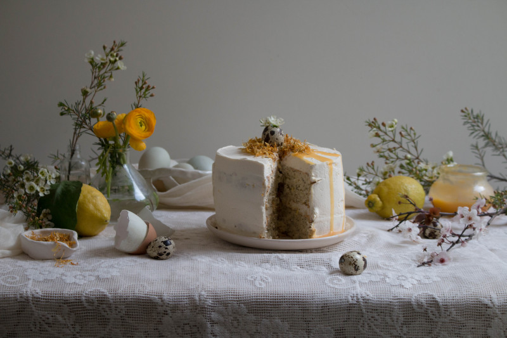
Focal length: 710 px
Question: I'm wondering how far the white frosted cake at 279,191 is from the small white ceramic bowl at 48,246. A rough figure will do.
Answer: 0.28 m

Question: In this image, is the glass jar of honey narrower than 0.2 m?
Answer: yes

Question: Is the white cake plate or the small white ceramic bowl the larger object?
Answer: the white cake plate

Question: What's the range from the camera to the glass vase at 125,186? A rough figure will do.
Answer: 0.93 m

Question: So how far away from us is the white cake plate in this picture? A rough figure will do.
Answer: 0.81 m

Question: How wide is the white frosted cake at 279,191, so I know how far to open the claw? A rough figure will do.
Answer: 0.15 m

